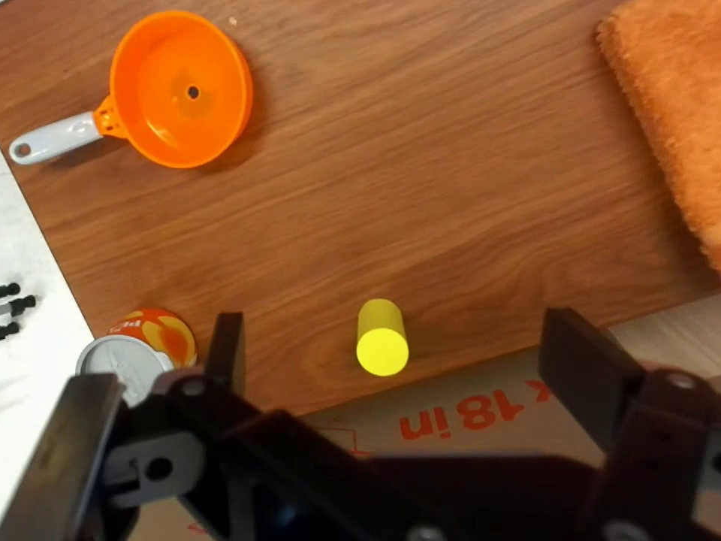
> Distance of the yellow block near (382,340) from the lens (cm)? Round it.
32
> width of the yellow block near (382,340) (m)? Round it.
0.03
